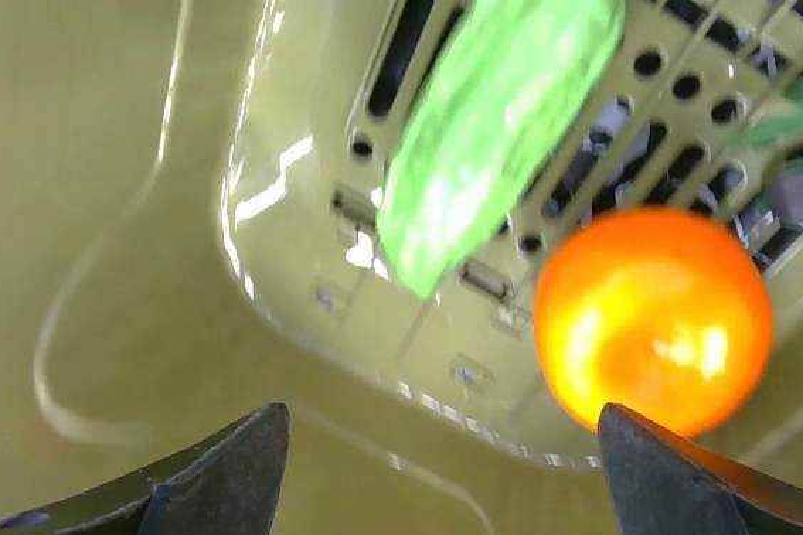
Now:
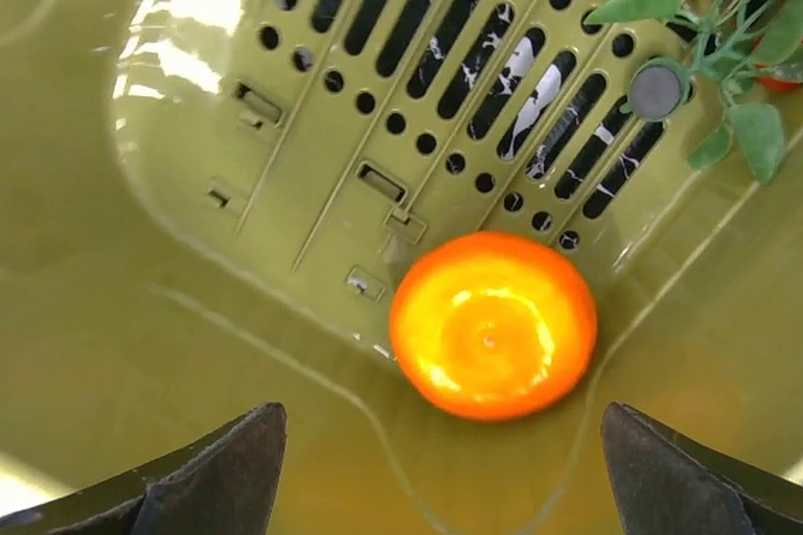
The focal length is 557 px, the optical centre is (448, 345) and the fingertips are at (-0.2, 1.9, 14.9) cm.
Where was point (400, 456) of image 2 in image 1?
out of view
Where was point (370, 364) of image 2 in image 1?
[479, 450]
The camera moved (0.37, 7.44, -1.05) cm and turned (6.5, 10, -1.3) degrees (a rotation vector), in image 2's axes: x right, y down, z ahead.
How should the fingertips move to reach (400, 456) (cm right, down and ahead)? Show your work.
Same point in image 1: out of view, so can't triangulate
Estimated depth ≈ 24.3 cm
Right of the camera = (x - centre x) × depth / focal length = (400 - 448) × 24.3 / 557 = -2.1 cm
Down from the camera = (y - centre y) × depth / focal length = (456 - 345) × 24.3 / 557 = 4.8 cm
From the fingertips = (right, down, depth) - fingertips = (-2.1, 4.8, 24.3) - (-0.2, 1.9, 14.9) = (-1.9, 2.9, 9.4) cm
Between the fingers? no
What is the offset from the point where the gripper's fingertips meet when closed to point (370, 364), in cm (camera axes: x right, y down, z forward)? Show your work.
Same point in image 1: (479, 450)
Lens distortion: small
Corrected for the turn = (479, 450) rotated by (-6.5, -10, 1.3) degrees = (378, 518)
Shift in y = 518 - 364 = 154 px
Pixels from centre = 518 - 345 = 173 px
Depth = (focal length × move down - pixels from centre × move ahead) / shift = (557 × 7.44 - 173 × (-1.05)) / 154 = (4144.08 - (-181.65)) / 154 = 4325.73 / 154 = 28.1 cm
Right of the camera = (x - centre x) × depth / focal length = (370 - 448) × 28.1 / 557 = -3.9 cm
Down from the camera = (y - centre y) × depth / focal length = (364 - 345) × 28.1 / 557 = 1.0 cm
From the fingertips = (right, down, depth) - fingertips = (-3.9, 1.0, 28.1) - (-0.2, 1.9, 14.9) = (-3.7, -0.9, 13.2) cm
Between the fingers? no
